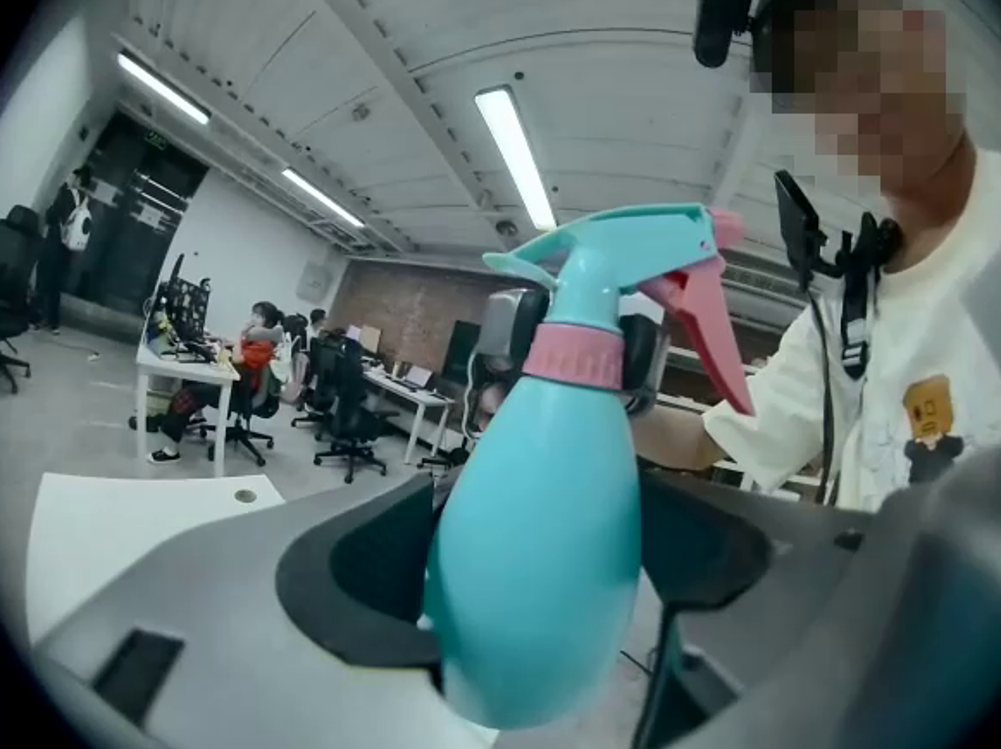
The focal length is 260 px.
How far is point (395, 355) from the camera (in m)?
3.87
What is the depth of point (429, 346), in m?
3.77
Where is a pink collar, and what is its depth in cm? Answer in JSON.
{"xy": [581, 355], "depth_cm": 7.5}
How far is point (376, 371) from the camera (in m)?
3.38
